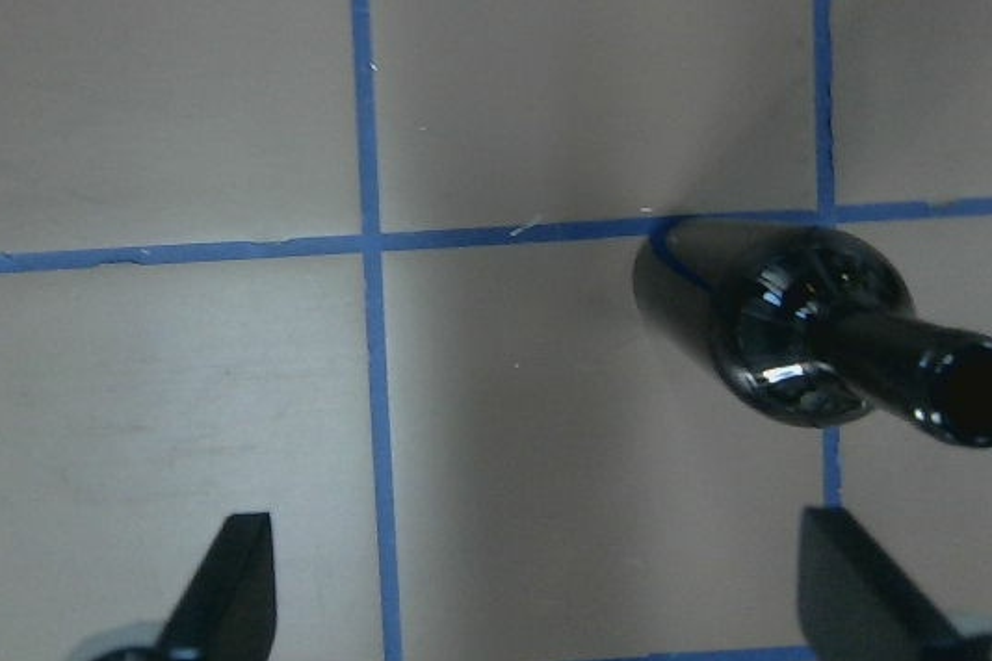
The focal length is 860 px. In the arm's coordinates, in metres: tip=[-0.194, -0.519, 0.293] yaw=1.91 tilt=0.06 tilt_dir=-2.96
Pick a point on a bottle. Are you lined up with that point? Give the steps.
Bottle: pixel (799, 311)
Spot straight below the gripper: (482, 306)
Error right in the picture ≈ 0.102 m
Error up in the picture ≈ 0.020 m
Picture right, in the arm's axes = (cos(yaw), sin(yaw)) = (cos(1.91), sin(1.91)) = (-0.333, 0.943)
Picture up, in the arm's axes = (-sin(yaw), cos(yaw)) = (-0.943, -0.333)
Move = error right × picture right + error up × picture up = 0.102 × (-0.333, 0.943) + 0.020 × (-0.943, -0.333) = (-0.053, 0.090) m
New position = tip + move = (-0.194, -0.519) + (-0.053, 0.090) = (-0.247, -0.429) m
Distance to move = √((-0.053)² + 0.090²) = 0.104 m
Lined up (within 0.02 m)? 0.104 ≥ 0.02, so no
